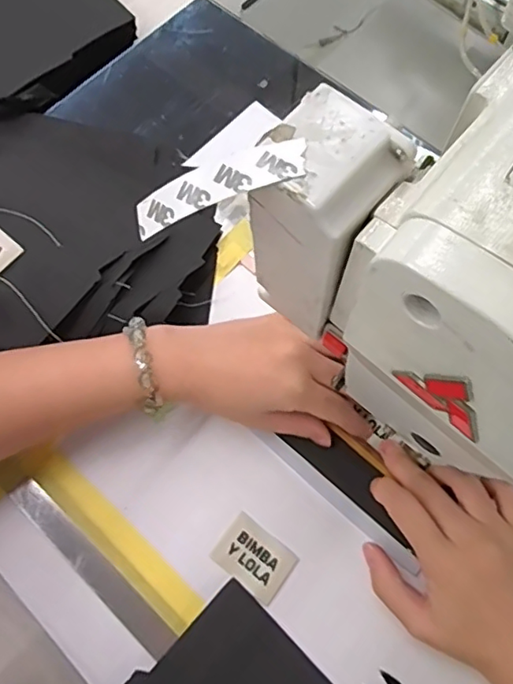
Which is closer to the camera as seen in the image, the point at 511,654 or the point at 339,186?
the point at 339,186

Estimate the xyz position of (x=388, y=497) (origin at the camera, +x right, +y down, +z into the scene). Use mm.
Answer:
(83, 95, 361)

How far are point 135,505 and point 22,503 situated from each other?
7.4 cm

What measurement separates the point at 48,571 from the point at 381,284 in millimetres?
313

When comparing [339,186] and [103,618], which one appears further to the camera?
[103,618]

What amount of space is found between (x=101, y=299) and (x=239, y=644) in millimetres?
238

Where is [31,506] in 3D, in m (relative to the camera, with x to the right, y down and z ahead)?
(-0.149, 0.107, 0.396)

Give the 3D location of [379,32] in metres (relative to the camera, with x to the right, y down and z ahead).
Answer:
(0.122, -0.307, 0.526)

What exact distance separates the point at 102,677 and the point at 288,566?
0.416 ft

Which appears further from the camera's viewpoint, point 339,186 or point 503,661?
point 503,661

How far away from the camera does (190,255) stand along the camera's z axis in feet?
1.405

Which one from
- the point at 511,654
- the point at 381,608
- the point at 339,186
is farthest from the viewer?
the point at 381,608

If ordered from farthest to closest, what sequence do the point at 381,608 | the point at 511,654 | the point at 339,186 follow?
the point at 381,608 > the point at 511,654 > the point at 339,186

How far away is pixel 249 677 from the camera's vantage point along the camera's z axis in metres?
0.373

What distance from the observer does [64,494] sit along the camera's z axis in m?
0.402

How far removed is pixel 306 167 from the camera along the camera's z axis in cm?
18.7

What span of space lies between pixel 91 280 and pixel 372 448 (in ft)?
0.737

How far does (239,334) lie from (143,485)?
0.417 feet

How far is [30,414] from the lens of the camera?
34.9 cm

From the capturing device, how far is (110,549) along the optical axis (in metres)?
0.394

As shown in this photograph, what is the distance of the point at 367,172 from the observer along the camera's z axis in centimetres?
18.9

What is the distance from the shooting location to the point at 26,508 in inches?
15.56

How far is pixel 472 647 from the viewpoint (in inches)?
13.37
